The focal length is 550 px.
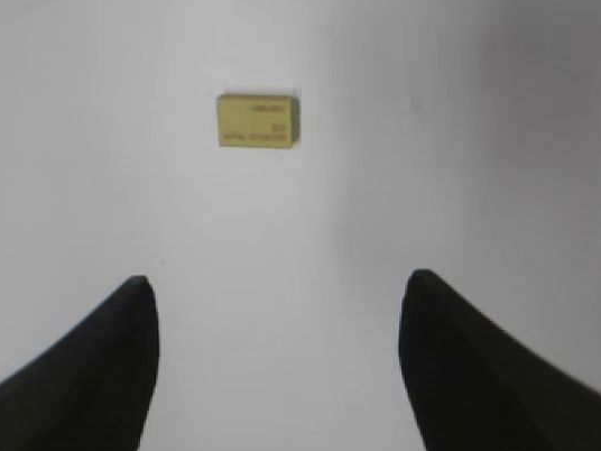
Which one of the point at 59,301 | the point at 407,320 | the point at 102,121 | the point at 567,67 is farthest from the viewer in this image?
the point at 59,301

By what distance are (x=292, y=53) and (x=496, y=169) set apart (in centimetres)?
10.0

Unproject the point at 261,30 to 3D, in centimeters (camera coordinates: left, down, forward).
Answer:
(1.6, -8.1, 22.5)

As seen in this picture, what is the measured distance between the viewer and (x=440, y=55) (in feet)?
0.732

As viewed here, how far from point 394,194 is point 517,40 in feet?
0.259

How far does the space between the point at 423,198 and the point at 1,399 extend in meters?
0.199

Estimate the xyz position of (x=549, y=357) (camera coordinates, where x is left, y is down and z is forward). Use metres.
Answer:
(-0.119, 0.063, 0.272)

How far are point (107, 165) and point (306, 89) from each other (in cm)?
9.9

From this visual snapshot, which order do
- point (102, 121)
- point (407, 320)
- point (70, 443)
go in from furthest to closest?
point (102, 121), point (407, 320), point (70, 443)

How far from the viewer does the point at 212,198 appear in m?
0.255

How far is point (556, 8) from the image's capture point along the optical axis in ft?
0.700

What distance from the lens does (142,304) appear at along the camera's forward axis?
108 millimetres

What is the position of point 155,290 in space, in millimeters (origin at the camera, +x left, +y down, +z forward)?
(73, 32, 277)

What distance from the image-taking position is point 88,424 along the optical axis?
82 millimetres

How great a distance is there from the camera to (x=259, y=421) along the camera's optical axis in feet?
0.997

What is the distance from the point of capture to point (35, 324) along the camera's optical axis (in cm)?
29.1

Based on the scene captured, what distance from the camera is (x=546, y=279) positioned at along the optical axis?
25.6cm

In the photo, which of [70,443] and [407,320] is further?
[407,320]

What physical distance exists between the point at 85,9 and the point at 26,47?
33 mm

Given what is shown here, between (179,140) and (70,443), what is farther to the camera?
(179,140)

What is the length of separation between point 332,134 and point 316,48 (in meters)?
0.036

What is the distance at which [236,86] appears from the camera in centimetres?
23.4

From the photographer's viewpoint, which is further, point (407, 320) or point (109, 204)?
point (109, 204)
